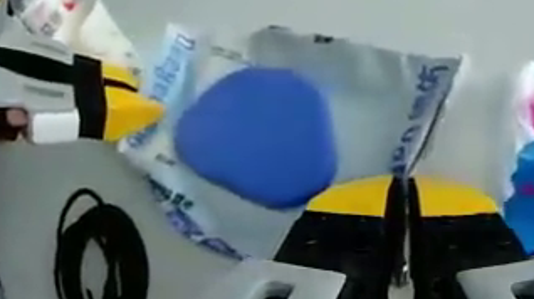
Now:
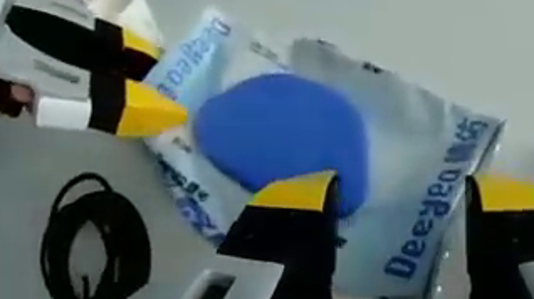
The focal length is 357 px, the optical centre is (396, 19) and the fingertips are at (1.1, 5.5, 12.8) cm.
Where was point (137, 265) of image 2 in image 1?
[140, 281]
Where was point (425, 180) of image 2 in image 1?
[389, 144]
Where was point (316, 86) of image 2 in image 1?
[276, 73]
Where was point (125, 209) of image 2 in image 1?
[119, 219]
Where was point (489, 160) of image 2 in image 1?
[444, 112]
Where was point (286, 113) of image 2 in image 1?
[253, 107]
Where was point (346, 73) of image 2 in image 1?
[302, 51]
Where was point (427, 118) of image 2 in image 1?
[384, 76]
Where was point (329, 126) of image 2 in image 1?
[292, 109]
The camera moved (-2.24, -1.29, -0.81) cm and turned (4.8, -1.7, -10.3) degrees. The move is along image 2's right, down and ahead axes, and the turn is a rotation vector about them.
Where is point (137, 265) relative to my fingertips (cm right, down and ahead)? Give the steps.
Match in image 1: (140, 281)
Lens distortion: too large to triangulate
Depth ~ 12.3 cm
Right of the camera ~ -14.6 cm
Down from the camera ~ 13.9 cm
Offset = (right, down, depth) - fingertips = (-14.6, 13.9, 12.3) - (1.1, 5.5, 12.8) = (-15.7, 8.4, -0.5) cm
If I closed now, would that point be between the fingertips? no
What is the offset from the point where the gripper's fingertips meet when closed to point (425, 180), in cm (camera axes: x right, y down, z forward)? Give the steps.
Match in image 1: (389, 144)
Lens distortion: too large to triangulate
Depth ~ 14.8 cm
Right of the camera ~ 1.3 cm
Down from the camera ~ 7.2 cm
Offset = (right, down, depth) - fingertips = (1.3, 7.2, 14.8) - (1.1, 5.5, 12.8) = (0.2, 1.7, 2.0) cm
If I closed now, would that point be between the fingertips? no
